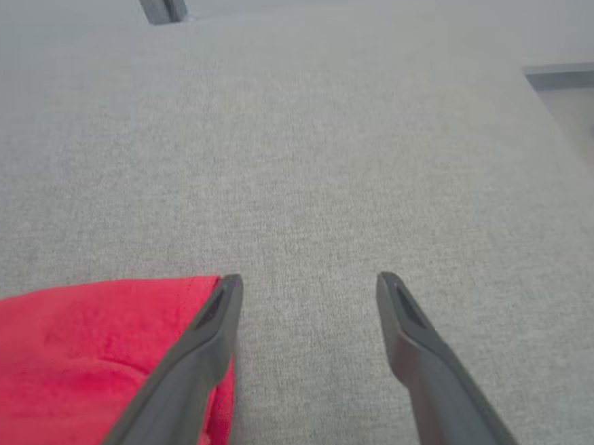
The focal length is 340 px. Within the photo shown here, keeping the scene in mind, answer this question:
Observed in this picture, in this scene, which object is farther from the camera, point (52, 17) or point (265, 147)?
point (52, 17)

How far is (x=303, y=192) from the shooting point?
0.197 meters

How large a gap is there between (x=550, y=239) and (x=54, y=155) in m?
0.306

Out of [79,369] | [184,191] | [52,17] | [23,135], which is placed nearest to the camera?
[79,369]

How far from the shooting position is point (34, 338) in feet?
0.457

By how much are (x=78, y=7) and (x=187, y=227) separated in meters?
0.593

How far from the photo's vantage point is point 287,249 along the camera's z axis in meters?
0.177

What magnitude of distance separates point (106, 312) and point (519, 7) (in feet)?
2.556

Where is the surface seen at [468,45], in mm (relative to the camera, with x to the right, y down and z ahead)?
(142, -146, 282)

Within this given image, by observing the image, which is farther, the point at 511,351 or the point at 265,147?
the point at 265,147

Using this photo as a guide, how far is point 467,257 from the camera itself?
17.2 cm

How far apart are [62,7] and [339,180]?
62.9 cm

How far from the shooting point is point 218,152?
215 mm

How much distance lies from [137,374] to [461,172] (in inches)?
7.91

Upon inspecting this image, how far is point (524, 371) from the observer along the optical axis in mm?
141

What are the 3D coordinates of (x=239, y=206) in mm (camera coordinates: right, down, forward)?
(-32, -9, 192)

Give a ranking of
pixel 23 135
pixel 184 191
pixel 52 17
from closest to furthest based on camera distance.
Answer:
pixel 184 191
pixel 23 135
pixel 52 17

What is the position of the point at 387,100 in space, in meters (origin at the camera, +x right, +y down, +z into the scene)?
(0.064, -0.085, 0.239)

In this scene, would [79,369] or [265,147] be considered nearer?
[79,369]

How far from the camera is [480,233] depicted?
0.587 feet

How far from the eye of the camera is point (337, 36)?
0.291 metres

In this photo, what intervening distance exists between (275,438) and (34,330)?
11.4 centimetres

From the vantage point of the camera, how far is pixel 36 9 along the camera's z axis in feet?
1.826
